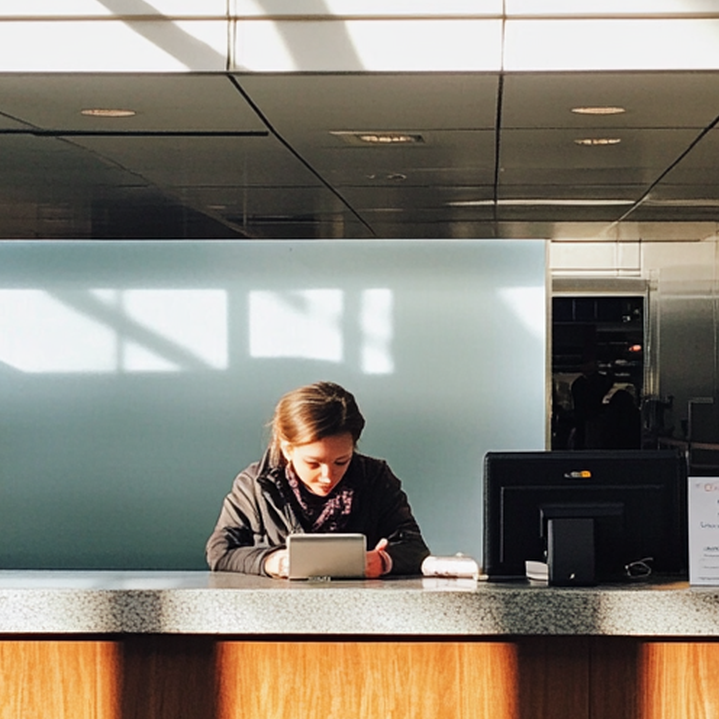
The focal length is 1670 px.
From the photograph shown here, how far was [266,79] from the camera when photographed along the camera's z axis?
7.02 meters

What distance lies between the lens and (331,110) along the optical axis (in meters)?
7.95

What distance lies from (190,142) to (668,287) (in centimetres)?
877

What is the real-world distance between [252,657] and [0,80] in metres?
3.42

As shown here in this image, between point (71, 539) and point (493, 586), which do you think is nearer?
point (493, 586)

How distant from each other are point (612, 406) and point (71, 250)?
10.7 m

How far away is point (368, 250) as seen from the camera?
676cm

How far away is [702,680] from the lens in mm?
4298

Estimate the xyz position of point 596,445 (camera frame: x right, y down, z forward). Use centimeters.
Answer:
(239, 87, 1682)

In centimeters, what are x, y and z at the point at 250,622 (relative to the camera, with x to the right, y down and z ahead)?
(-28, 68, 431)

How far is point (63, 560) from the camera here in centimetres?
674

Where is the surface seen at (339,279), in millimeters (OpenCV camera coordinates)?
(-78, -321, 6761)

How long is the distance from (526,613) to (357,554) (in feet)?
2.07

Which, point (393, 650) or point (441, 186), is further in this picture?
point (441, 186)

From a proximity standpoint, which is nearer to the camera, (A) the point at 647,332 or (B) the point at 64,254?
(B) the point at 64,254

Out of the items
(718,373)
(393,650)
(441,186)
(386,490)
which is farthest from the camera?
(718,373)

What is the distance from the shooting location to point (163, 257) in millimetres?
6781

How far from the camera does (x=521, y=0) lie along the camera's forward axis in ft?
22.1

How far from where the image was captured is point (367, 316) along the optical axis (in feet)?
22.2

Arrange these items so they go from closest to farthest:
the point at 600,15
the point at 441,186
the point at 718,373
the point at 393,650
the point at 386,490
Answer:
the point at 393,650 < the point at 386,490 < the point at 600,15 < the point at 441,186 < the point at 718,373

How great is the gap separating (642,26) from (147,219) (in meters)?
5.96

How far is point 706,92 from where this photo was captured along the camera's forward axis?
7.48 m

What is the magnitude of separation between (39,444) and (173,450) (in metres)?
0.53
